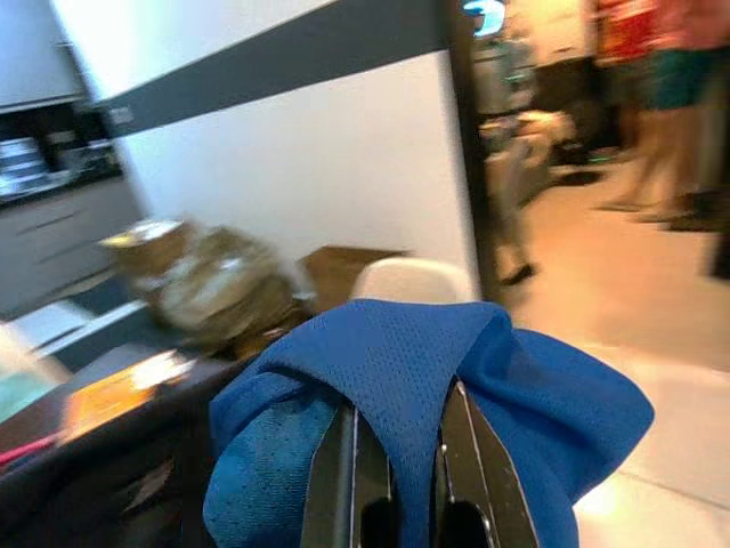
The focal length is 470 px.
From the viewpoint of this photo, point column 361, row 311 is 11.8 cm away.
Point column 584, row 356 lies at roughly 13.8 cm from the camera.
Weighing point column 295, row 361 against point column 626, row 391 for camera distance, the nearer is point column 295, row 361.
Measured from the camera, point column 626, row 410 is 11.9 cm away.
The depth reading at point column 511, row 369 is 11.9 cm.
